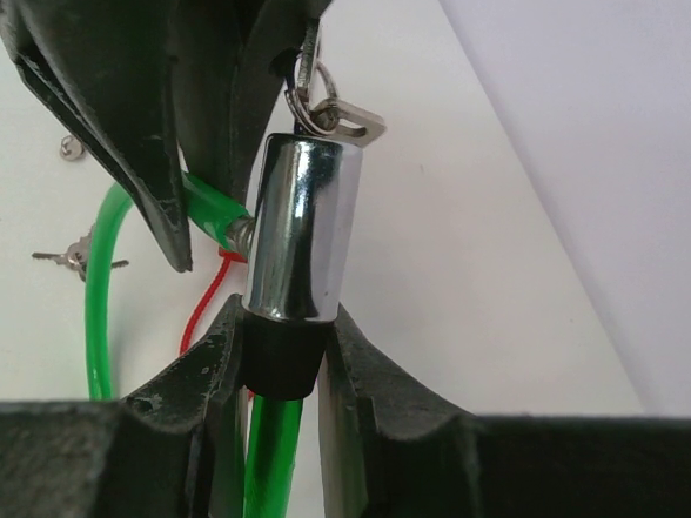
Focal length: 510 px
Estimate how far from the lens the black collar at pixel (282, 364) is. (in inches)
4.4 inches
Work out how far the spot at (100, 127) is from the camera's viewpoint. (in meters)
0.100 meters
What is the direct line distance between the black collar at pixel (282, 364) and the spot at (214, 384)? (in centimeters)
2.9 centimeters
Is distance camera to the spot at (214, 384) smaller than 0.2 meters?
yes
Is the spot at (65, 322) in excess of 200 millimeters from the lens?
yes
